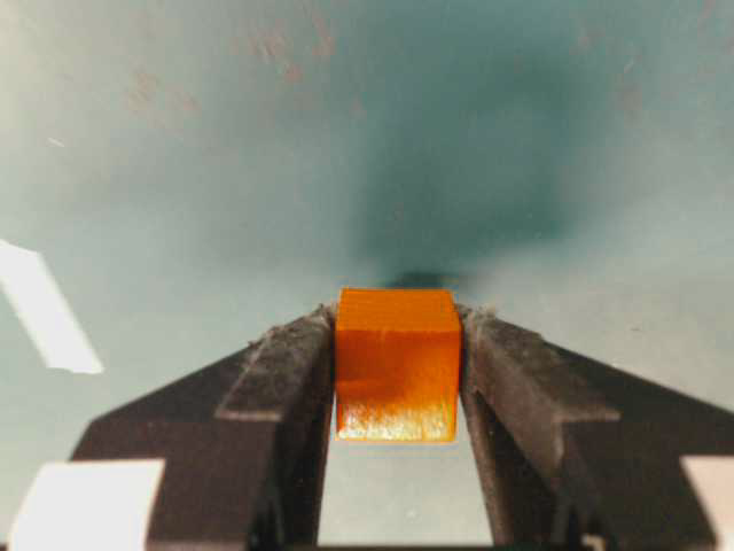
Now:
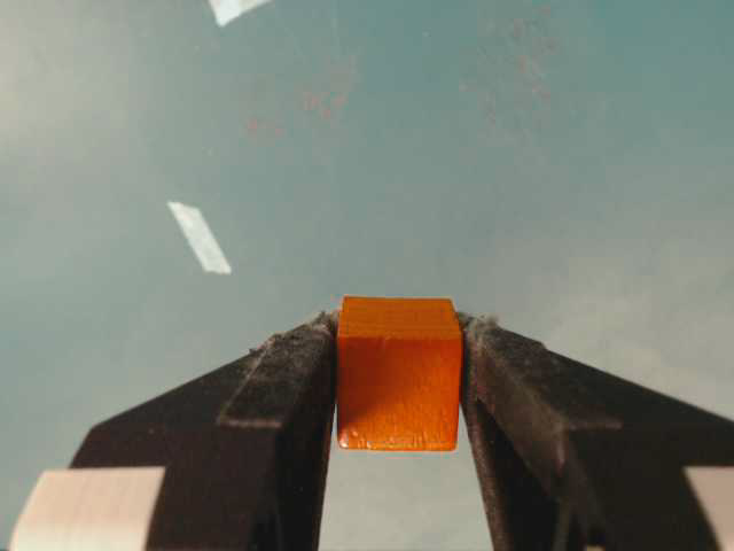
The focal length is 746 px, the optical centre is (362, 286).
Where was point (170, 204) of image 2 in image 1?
out of view
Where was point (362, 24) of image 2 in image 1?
out of view
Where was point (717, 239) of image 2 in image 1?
out of view
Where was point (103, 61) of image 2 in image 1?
out of view
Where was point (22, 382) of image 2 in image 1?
out of view
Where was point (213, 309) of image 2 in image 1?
out of view
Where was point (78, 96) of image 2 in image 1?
out of view
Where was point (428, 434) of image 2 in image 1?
moved
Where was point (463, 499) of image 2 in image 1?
out of view
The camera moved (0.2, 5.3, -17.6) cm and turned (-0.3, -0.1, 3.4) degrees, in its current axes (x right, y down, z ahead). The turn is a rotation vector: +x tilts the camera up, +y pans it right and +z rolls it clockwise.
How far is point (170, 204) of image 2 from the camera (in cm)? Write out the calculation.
In image 1: out of view, so can't triangulate
Estimated depth ≈ 31.1 cm
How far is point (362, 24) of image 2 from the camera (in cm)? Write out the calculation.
In image 1: out of view, so can't triangulate
Estimated depth ≈ 28.7 cm
